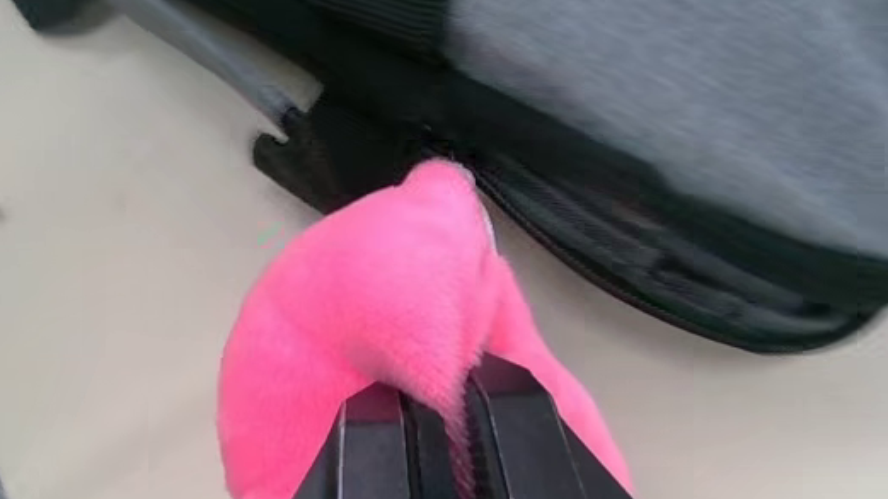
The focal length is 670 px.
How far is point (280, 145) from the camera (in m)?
0.173
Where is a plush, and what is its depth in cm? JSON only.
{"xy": [384, 332], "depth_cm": 8.4}
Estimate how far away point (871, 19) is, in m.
0.144
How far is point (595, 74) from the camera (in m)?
0.144
